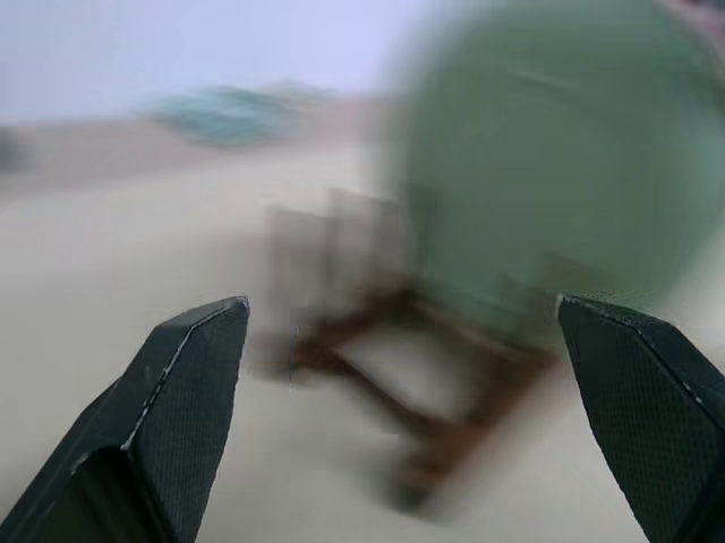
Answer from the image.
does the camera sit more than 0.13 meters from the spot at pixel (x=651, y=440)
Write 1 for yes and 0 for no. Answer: 0
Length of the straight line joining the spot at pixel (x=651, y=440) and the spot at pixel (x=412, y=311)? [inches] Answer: 8.7 inches
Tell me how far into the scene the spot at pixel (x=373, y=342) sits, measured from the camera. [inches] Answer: 10.6 inches
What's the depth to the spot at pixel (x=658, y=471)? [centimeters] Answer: 6.8 centimeters
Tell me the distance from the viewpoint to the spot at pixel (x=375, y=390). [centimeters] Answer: 23.1 centimeters
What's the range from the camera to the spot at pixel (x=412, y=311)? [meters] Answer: 0.289 meters
